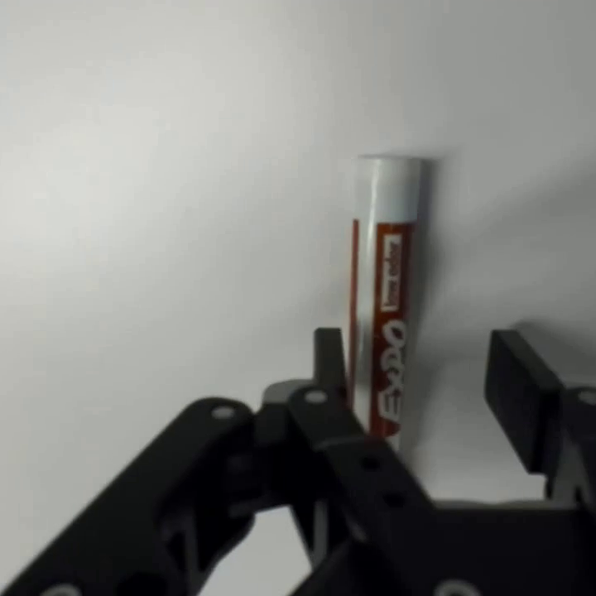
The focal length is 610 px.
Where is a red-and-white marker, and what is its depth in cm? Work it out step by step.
Pixel: (387, 175)
Edges: (350, 298), (408, 303)
Apparent size = sqrt((408 - 350)^2 + (303 - 298)^2) = 58 px
Real size: about 1.7 cm
Distance = focal length * real size / apparent size = 610 * 1.7 / 58 = 17.9 cm
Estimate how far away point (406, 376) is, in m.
0.194
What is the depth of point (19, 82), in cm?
19.7
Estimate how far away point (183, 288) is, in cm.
20.3
